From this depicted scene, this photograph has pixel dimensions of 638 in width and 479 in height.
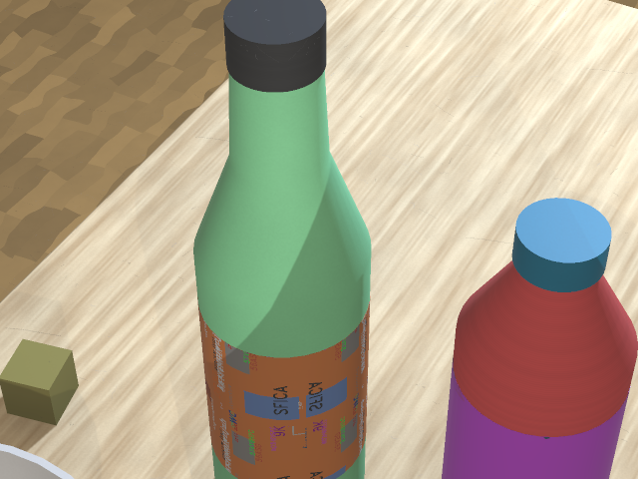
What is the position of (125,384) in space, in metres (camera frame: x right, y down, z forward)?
(-0.085, 0.063, 0.599)

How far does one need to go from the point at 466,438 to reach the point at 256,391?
7.5 centimetres

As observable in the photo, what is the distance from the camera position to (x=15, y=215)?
5.754 feet

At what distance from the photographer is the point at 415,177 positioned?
27.49 inches

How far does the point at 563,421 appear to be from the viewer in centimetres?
45.0

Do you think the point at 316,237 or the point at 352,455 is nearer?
the point at 316,237

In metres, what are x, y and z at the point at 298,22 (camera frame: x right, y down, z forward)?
(-0.006, -0.062, 0.396)

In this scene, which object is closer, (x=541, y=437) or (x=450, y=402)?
(x=541, y=437)

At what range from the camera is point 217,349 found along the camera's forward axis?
1.540ft

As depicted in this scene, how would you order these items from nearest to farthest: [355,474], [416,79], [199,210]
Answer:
[355,474], [199,210], [416,79]

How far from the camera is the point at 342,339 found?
18.22 inches

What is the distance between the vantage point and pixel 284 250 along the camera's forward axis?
1.421ft

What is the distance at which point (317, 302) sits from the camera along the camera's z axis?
0.443 meters

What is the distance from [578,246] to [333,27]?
0.394 m

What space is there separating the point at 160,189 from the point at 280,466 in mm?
232

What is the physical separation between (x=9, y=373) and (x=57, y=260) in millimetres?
94

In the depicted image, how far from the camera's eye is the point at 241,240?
0.435 m
